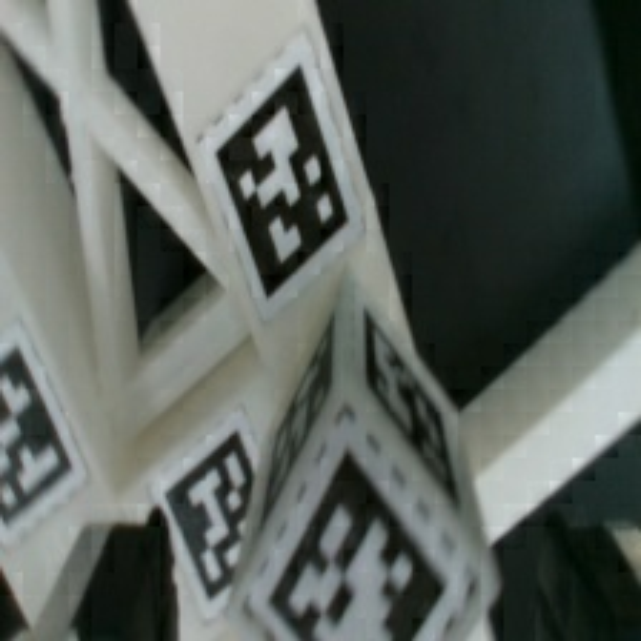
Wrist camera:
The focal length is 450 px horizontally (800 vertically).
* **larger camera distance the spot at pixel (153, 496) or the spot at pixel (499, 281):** The spot at pixel (499, 281).
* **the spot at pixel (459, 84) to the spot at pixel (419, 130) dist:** 0.019 meters.
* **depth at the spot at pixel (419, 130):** 0.188 meters.
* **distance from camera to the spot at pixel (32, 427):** 0.103 meters.
